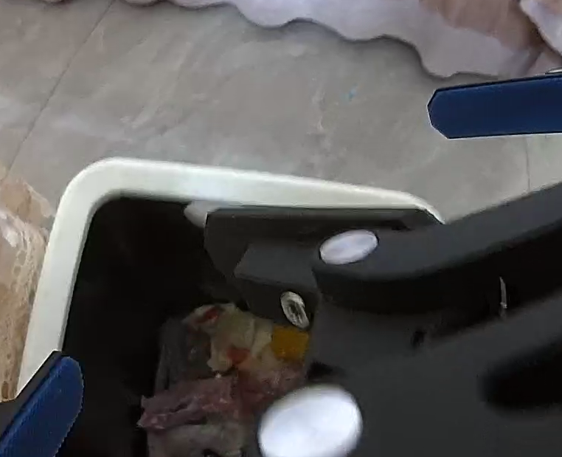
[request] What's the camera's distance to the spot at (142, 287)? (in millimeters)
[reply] Roughly 326 mm.
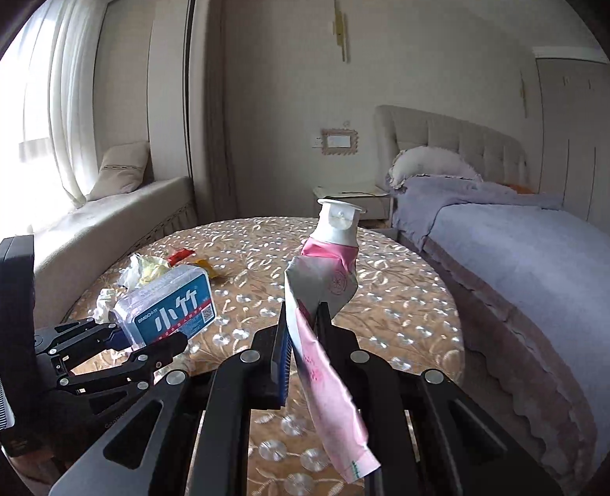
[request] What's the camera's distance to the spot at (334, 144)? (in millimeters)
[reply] Roughly 1627 mm.
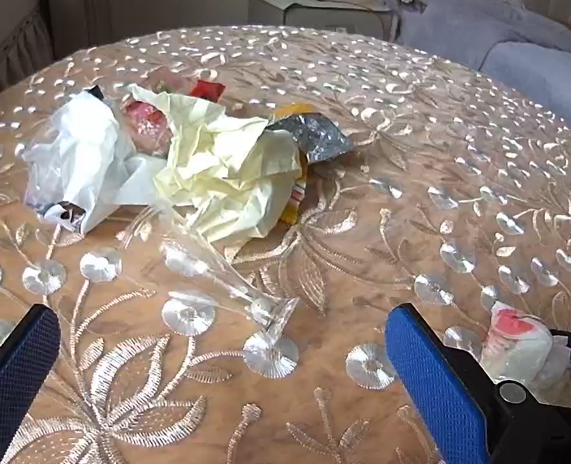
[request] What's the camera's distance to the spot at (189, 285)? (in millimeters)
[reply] Roughly 196 mm.
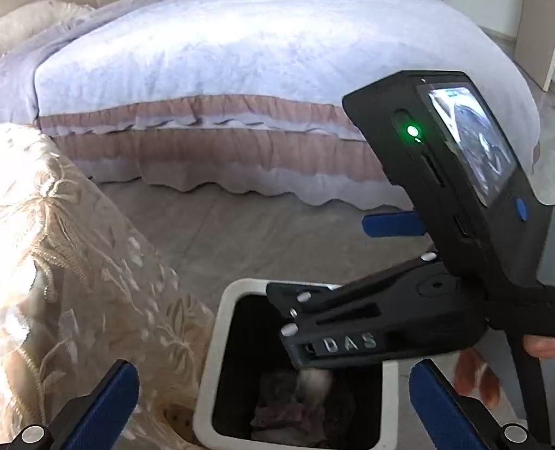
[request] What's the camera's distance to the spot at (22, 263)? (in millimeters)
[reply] Roughly 116 mm.
